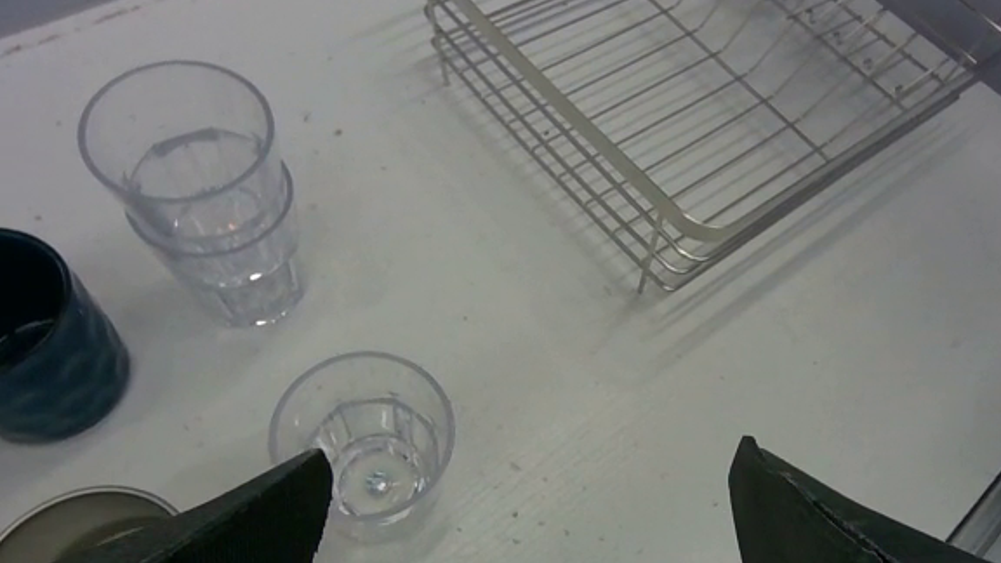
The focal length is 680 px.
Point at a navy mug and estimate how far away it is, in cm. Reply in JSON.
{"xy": [63, 355], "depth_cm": 32.7}
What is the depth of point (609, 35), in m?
0.585
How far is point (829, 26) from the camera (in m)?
0.637
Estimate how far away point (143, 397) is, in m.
0.392
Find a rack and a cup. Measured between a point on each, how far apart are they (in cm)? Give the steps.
Rack: at (692, 92), depth ≈ 57.0 cm
Cup: at (176, 136), depth ≈ 34.9 cm
Offset across the image ≈ 33.0 cm
Depth offset = 57.0 - 34.9 = 22.1 cm
Distance = √(offset across the image² + depth offset²) = √(33.0² + 22.1²) = 39.7 cm
